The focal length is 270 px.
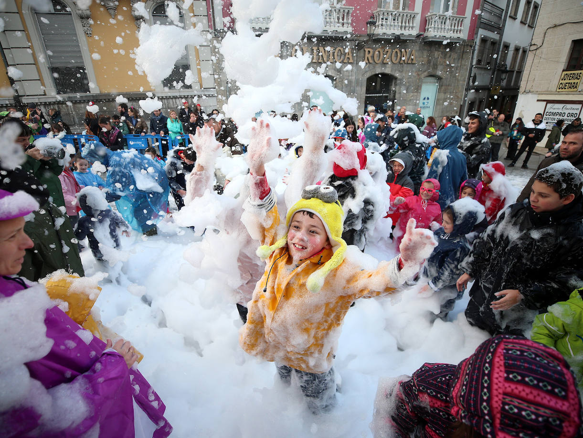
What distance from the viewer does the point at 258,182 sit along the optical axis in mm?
1749

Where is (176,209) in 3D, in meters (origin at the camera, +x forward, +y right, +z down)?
(5.66, -2.48, -0.21)

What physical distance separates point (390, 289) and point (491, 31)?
76.3 feet

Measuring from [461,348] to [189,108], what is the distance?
33.6 feet

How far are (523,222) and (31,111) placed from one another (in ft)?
44.4

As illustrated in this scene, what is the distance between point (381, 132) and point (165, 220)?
6.03 meters

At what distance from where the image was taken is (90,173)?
13.5 ft

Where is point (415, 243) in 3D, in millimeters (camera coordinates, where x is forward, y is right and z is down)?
(1146, 513, 103)

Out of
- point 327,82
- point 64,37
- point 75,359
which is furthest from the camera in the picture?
point 64,37

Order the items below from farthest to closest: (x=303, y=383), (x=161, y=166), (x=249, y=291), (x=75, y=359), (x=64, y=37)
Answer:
(x=64, y=37), (x=161, y=166), (x=249, y=291), (x=303, y=383), (x=75, y=359)

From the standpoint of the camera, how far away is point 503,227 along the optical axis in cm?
216

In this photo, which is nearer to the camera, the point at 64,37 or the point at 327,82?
the point at 327,82

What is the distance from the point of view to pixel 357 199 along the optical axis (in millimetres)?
2870

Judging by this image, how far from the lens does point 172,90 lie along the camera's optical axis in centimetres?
1202

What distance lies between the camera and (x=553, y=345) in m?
1.93

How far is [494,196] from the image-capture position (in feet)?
11.6

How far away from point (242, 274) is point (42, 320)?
1517 millimetres

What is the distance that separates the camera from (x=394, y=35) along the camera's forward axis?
14547 millimetres

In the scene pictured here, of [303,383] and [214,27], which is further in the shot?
[214,27]

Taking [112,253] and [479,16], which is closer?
[112,253]

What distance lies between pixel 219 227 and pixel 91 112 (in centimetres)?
1032

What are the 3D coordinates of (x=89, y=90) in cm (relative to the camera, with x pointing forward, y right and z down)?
(1129, -888, -560)

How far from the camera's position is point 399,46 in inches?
595
